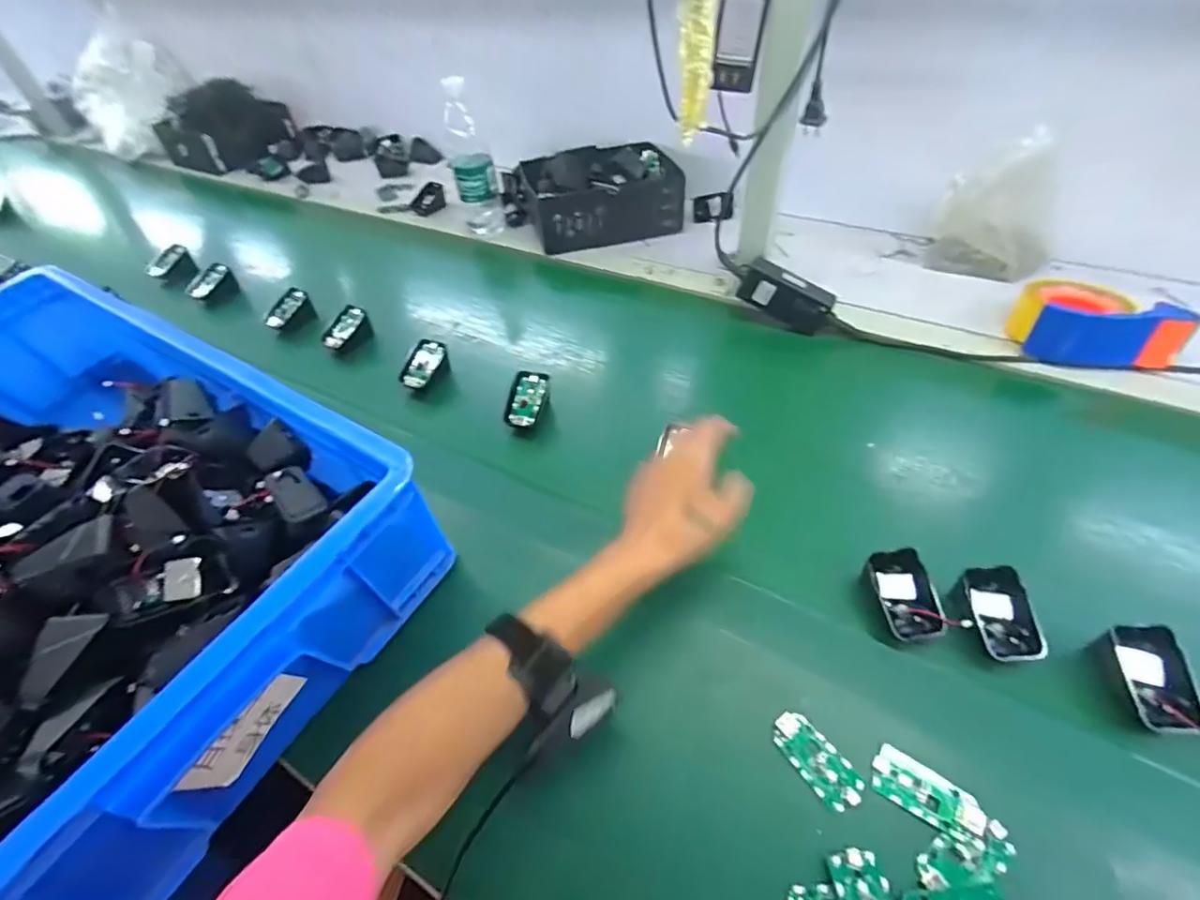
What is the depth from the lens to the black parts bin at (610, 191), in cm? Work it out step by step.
Opposite edges: (526, 208), (685, 181)
Physical size across the line of sight: about 27.5 cm
Size in pixels = sqrt((685 - 526)^2 + (208 - 181)^2) = 161 px
Focal length: about 530 px
Distance = focal length * physical size / size in pixels = 530 * 27.5 / 161 = 90.5 cm
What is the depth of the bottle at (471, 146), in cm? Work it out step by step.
Opposite edges: (447, 76), (492, 234)
Physical size across the line of sight: about 26.6 cm
Size in pixels = sqrt((492 - 447)^2 + (234 - 76)^2) = 164 px
Distance = focal length * physical size / size in pixels = 530 * 26.6 / 164 = 86.0 cm
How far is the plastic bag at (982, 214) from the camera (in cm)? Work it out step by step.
Opposite edges: (1018, 140), (1017, 282)
Physical size across the line of sight: about 18.9 cm
Size in pixels = sqrt((1018 - 1017)^2 + (282 - 140)^2) = 142 px
Distance = focal length * physical size / size in pixels = 530 * 18.9 / 142 = 70.5 cm
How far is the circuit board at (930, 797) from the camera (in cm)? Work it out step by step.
Opposite edges: (872, 762), (985, 830)
Physical size across the line of sight: about 8.8 cm
Size in pixels = sqrt((985 - 872)^2 + (830 - 762)^2) = 132 px
Distance = focal length * physical size / size in pixels = 530 * 8.8 / 132 = 35.3 cm
